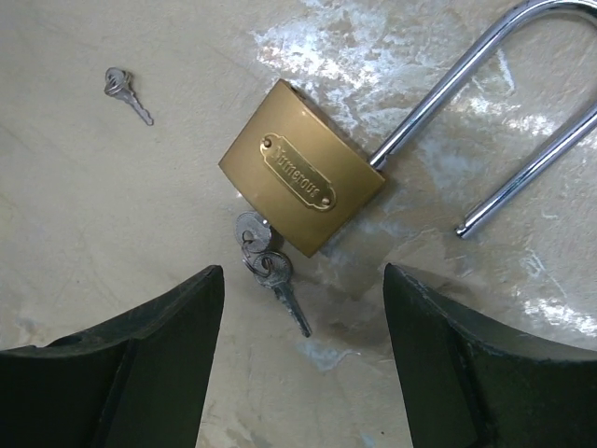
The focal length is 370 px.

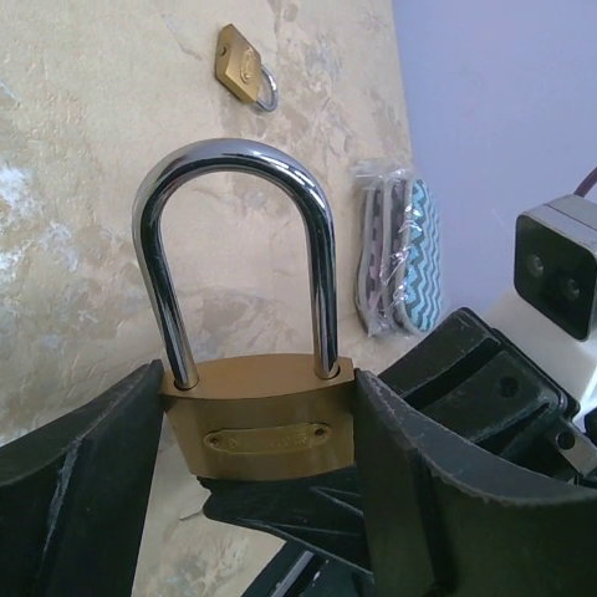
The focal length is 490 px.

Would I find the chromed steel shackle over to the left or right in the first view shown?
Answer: Right.
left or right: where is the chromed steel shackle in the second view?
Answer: Left.
